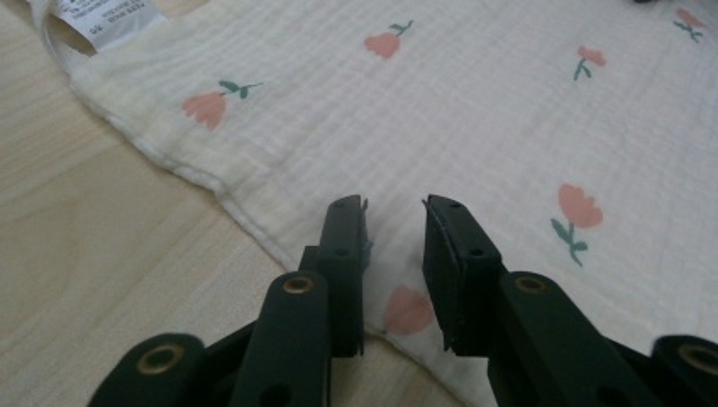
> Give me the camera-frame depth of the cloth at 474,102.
19.6 centimetres.
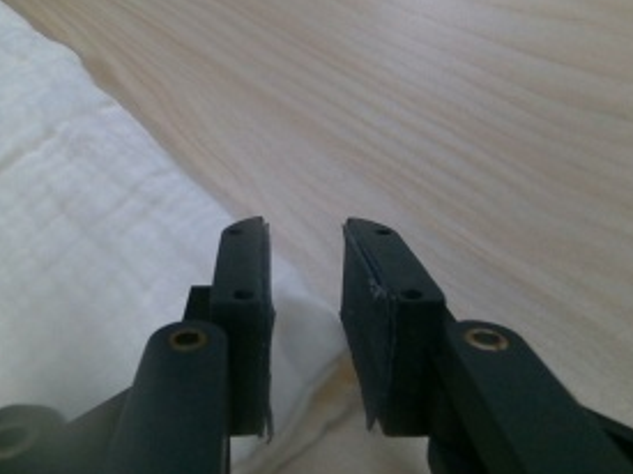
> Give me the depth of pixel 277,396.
10.1 centimetres.
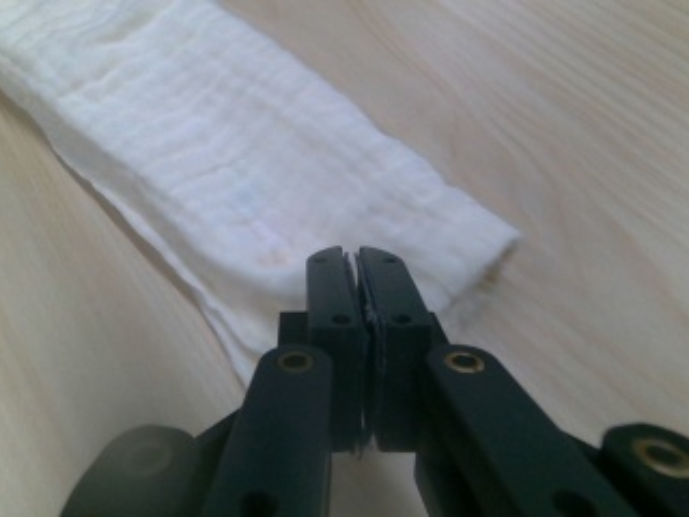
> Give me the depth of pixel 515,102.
16.0 centimetres.
